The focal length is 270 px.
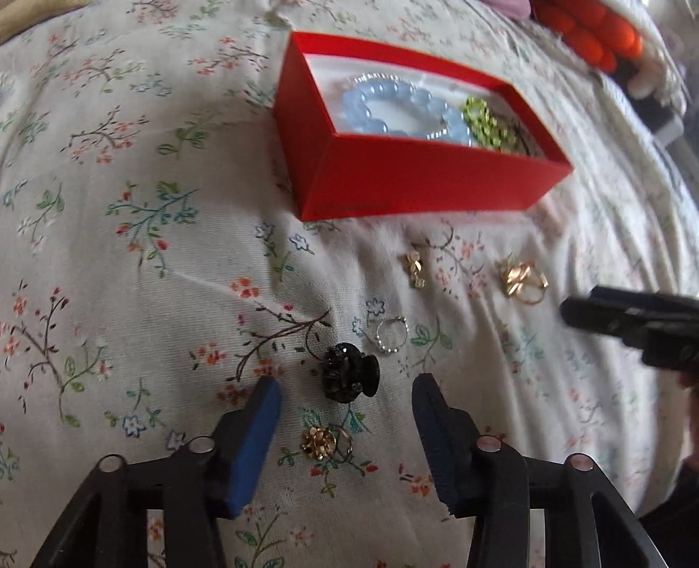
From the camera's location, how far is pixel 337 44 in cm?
13.9

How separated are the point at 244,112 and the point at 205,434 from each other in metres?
0.168

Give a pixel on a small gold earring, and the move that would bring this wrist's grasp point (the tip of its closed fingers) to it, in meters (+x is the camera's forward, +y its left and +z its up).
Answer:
(415, 270), offset (0.029, -0.034, 0.047)

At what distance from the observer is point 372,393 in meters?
0.120

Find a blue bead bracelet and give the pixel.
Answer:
[393, 109]

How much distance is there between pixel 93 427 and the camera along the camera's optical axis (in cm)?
8.6

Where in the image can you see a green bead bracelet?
(485,124)

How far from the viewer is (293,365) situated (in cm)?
12.3

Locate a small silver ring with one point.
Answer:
[392, 334]

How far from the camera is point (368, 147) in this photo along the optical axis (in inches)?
4.44

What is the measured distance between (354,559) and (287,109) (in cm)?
21.4

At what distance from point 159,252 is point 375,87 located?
0.453 ft

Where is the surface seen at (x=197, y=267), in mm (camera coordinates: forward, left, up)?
(122, 64, 11)

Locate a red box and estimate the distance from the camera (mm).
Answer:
[415, 179], 141 mm

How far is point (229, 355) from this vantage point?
4.56 inches

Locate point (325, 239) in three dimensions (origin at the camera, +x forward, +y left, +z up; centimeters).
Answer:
(14.9, 1.2, 2.6)

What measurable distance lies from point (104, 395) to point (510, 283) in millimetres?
219

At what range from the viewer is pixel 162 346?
0.107 metres

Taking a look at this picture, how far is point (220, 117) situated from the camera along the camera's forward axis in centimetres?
15.0

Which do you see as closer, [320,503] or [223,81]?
[320,503]

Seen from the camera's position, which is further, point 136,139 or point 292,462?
point 136,139

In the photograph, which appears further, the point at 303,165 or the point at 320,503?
the point at 303,165
